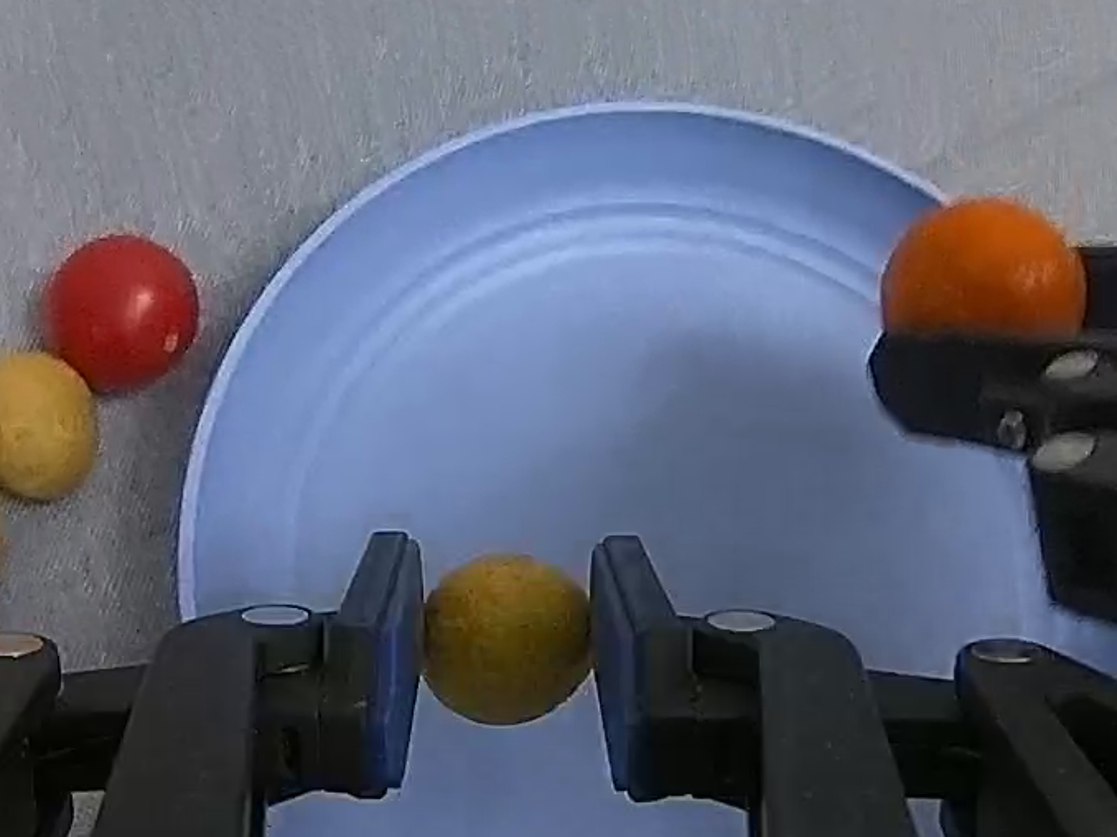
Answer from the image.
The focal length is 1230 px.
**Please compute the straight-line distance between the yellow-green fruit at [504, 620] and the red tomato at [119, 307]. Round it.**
approx 5 inches

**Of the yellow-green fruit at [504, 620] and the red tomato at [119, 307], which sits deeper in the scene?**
The red tomato is the more distant one.

